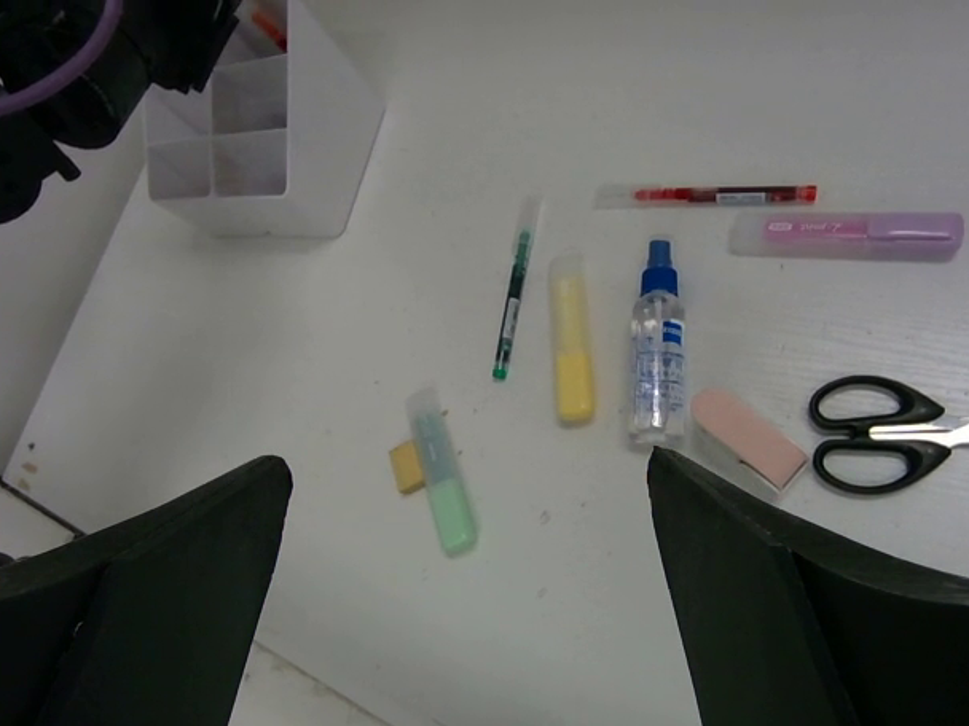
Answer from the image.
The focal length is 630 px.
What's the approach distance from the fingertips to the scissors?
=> 105 mm
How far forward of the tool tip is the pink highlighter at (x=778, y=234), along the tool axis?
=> 229 mm
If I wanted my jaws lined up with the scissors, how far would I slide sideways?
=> 225 mm right
